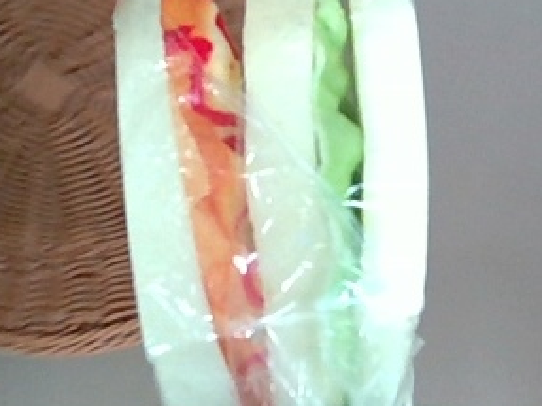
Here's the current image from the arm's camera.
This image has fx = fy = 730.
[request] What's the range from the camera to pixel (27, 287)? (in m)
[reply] ~0.452 m.
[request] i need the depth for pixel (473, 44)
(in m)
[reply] ~0.407 m.
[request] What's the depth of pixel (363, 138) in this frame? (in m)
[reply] ~0.107 m.
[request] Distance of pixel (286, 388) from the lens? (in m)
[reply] ~0.106 m.
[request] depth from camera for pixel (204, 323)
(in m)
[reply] ~0.107 m.
